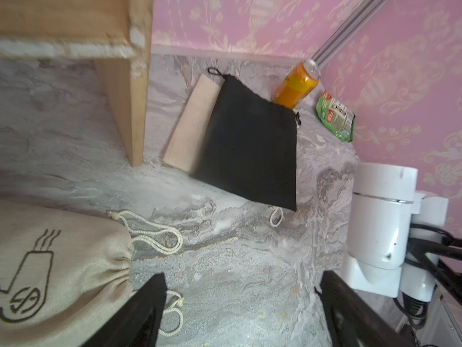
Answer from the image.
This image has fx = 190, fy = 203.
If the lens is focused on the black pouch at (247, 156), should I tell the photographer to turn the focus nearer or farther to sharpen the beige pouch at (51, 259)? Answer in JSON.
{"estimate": "nearer"}
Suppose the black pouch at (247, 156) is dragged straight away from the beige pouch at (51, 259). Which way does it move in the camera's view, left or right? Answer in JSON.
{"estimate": "right"}
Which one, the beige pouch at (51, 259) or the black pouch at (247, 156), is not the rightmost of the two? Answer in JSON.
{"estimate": "the beige pouch"}
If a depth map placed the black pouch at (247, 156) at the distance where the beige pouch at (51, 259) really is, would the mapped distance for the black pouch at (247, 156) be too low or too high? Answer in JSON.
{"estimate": "too low"}
